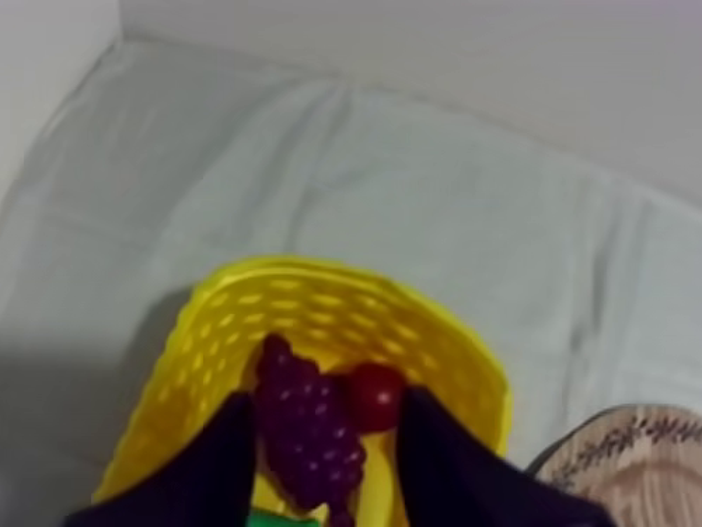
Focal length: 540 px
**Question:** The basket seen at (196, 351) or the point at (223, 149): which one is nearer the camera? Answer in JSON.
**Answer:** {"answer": "basket seen at (196, 351)"}

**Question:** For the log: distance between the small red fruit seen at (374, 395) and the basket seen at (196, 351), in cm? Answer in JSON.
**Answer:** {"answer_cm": 11.6}

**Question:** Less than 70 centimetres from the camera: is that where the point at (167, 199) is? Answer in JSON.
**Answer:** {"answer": true}

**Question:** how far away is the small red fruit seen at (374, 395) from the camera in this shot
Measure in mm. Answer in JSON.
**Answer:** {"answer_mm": 337}

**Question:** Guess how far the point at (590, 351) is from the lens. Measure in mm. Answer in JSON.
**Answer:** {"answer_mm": 416}

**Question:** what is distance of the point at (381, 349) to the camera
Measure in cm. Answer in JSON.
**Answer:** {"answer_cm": 34.8}

